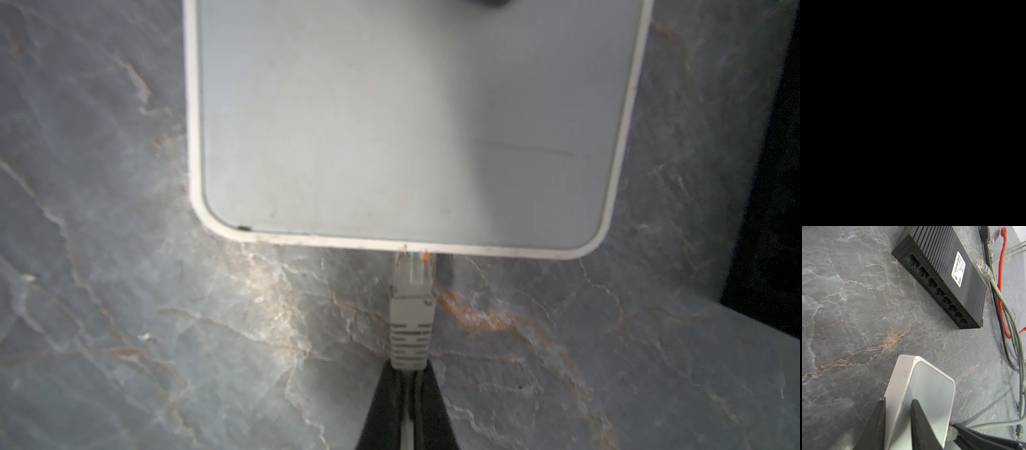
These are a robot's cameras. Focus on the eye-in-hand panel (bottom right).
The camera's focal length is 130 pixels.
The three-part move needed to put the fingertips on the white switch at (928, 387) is 2.8 cm right, 0.5 cm up and 1.5 cm forward.
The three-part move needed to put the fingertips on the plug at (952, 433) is 6.4 cm right, 6.8 cm down and 1.9 cm forward.
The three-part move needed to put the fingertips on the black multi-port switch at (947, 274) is 5.5 cm right, 8.2 cm up and 8.1 cm forward.
